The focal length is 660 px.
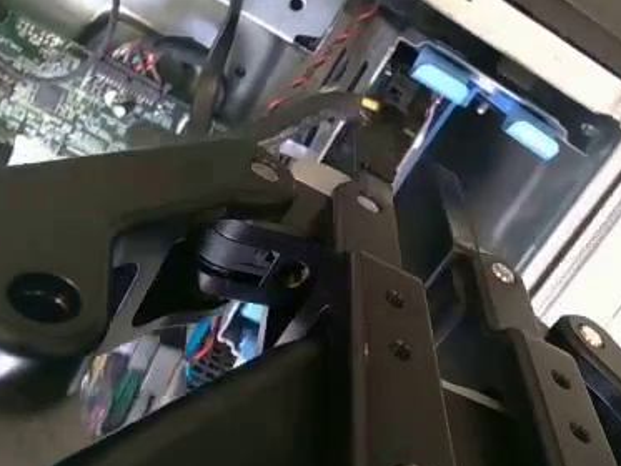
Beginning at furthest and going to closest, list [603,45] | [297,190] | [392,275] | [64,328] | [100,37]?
[100,37] → [603,45] → [297,190] → [392,275] → [64,328]

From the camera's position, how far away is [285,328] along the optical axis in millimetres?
112

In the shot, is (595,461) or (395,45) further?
(395,45)

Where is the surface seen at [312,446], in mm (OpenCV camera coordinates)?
(0, 24, 74)

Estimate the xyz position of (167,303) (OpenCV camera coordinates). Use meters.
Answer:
(-0.022, 0.011, 0.104)

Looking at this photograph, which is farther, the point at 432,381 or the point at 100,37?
the point at 100,37

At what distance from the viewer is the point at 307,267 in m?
0.112

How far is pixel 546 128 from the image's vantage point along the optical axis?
18.3 centimetres

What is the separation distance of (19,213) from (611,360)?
94mm

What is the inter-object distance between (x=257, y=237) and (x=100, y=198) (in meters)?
0.028

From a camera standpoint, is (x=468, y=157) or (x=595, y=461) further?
(x=468, y=157)

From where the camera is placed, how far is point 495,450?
84 mm

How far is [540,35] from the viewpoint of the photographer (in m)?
0.162

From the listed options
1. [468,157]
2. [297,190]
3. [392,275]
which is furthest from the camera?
[468,157]

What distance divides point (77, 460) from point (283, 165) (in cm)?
6.7

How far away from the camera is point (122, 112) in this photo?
12.72 inches

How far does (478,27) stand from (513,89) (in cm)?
2.8

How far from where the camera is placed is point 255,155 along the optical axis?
4.54 inches

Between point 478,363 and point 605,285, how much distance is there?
32.2 centimetres

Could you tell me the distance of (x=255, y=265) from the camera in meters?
0.108

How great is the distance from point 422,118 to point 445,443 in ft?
0.435

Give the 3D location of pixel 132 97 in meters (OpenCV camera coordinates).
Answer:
(-0.084, -0.065, 0.319)

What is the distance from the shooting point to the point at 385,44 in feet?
0.609
